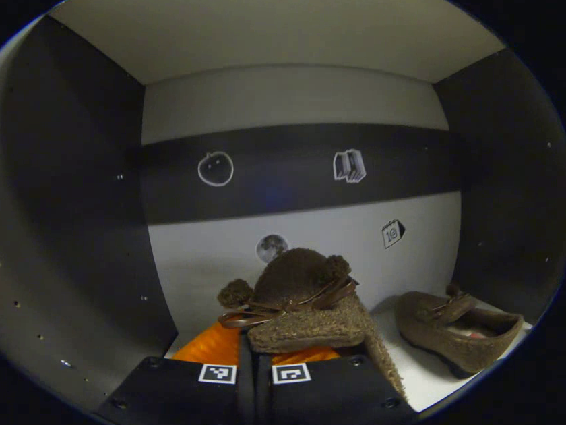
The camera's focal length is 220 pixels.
Prompt: How far from the camera would you say the surface at (150, 220) is, in cm?
Response: 25.5

Prompt: Estimate the distance between the camera and the surface at (246, 267). Give it in cm.
Response: 27.4

Prompt: am i right that the surface at (164, 148) is further from camera than the surface at (87, 172)
(yes/no)
Response: yes

Prompt: how far between the surface at (246, 267) and the surface at (395, 217)
Give it in cm.
Response: 22.7

Prompt: From the camera, how far is the surface at (284, 227), in cm?
Response: 27.3

